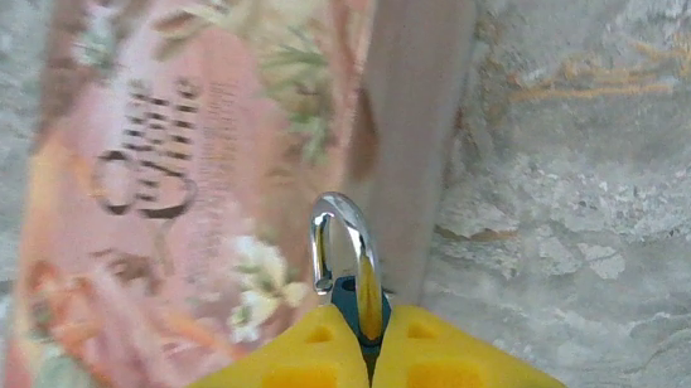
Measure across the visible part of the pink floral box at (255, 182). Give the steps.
Actual size ≈ 19.0 cm
Edge pixels: (34, 149), (436, 210)
Size in pixels = √((436 - 34)² + (210 - 149)²) = 407 px
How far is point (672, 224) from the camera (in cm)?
17.2
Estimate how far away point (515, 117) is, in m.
0.20
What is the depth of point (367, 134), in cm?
14.7
